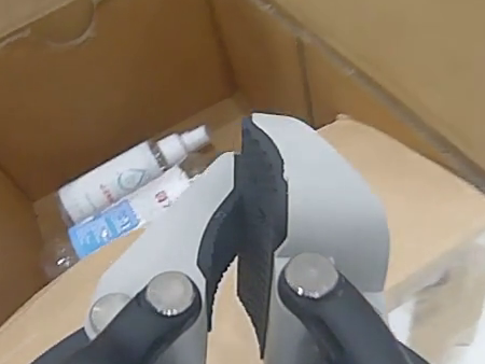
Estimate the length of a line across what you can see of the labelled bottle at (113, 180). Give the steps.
True span: about 13.4 cm
Edge pixels: (62, 210), (206, 128)
Span in the image = sqrt((206 - 62)^2 + (210 - 128)^2) = 166 px
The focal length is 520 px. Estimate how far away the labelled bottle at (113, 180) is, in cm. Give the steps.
Depth = focal length * true span / span in the image = 520 * 13.4 / 166 = 42.0 cm
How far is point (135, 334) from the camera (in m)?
0.08
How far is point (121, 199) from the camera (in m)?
0.38
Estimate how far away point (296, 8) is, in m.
0.30
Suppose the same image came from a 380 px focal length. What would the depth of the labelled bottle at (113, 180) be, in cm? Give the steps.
Depth = focal length * true span / span in the image = 380 * 13.4 / 166 = 30.7 cm
